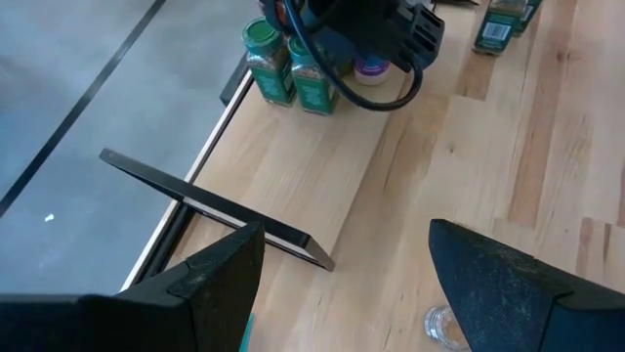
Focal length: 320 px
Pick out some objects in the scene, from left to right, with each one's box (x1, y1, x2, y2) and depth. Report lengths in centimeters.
- black metal bracket: [100, 149, 335, 271], 21.1 cm
- black metal bracket: [220, 52, 248, 107], 92.5 cm
- green lid spice jar: [242, 18, 295, 107], 35.0 cm
- green lid spice jar: [288, 36, 339, 115], 37.3 cm
- clear glass jar: [424, 306, 469, 351], 28.8 cm
- green lid spice jar: [473, 0, 527, 56], 40.7 cm

